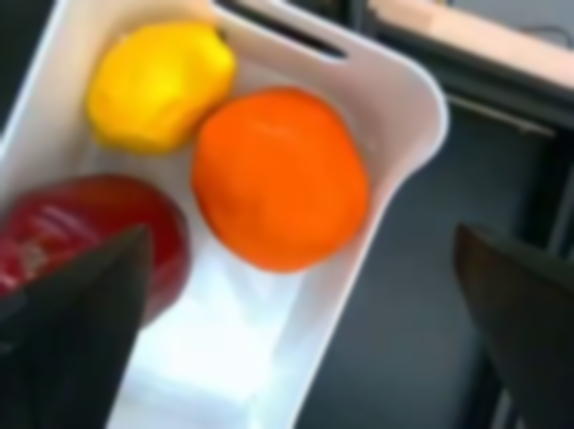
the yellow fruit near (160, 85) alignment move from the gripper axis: left: 54 millimeters, up: 22 millimeters
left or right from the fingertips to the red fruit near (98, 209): left
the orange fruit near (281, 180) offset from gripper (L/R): left: 7 millimeters
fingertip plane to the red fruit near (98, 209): 51 millimeters
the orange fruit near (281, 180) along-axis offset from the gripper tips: 70 millimeters
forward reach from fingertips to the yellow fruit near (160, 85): 89 millimeters
